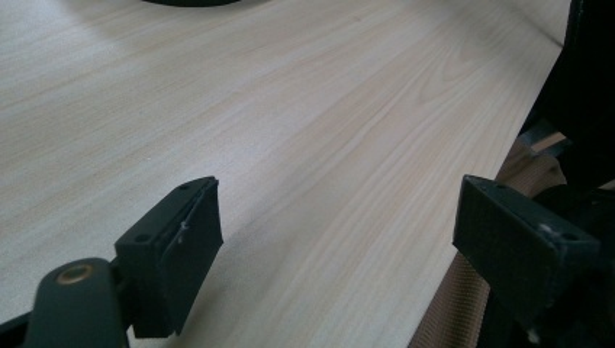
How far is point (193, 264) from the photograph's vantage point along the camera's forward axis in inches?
3.22

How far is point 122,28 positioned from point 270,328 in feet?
0.544

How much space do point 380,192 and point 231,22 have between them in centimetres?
13.7

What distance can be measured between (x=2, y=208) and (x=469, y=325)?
0.245m

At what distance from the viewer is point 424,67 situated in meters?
0.241

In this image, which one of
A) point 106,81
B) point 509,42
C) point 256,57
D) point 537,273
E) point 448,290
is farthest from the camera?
point 509,42

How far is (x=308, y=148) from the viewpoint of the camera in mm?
170

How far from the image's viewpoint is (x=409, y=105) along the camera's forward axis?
8.45 inches

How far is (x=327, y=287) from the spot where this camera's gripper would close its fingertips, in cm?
5.1

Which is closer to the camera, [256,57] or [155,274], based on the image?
[155,274]

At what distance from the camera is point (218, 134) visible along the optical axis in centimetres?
15.6

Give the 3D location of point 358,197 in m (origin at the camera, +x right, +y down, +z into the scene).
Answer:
(0.027, 0.013, 0.167)

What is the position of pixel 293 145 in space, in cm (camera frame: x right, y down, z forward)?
(-0.7, -1.5, 16.8)

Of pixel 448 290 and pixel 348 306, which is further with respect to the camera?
pixel 448 290

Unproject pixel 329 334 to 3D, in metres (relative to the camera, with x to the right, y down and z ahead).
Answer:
(0.009, 0.067, 0.132)

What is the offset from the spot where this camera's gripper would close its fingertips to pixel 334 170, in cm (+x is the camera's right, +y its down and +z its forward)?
(0.5, -1.0, 5.6)

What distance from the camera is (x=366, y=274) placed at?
149 mm

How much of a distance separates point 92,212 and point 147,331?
0.075 metres

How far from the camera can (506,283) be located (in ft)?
0.238

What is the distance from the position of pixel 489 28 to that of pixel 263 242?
31.6 cm

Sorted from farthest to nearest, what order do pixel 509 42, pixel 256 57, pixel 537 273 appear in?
pixel 509 42 > pixel 256 57 > pixel 537 273

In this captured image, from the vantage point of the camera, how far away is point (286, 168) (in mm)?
160

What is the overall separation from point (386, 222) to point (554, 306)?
10.5cm

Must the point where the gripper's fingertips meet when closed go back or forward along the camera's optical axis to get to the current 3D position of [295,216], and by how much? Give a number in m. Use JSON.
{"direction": "forward", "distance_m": 0.037}

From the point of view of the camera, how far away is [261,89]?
178 mm

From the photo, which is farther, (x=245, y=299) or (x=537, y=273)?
(x=245, y=299)

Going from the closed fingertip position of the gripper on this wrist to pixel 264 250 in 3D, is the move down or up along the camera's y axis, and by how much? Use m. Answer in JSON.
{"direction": "down", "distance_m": 0.026}
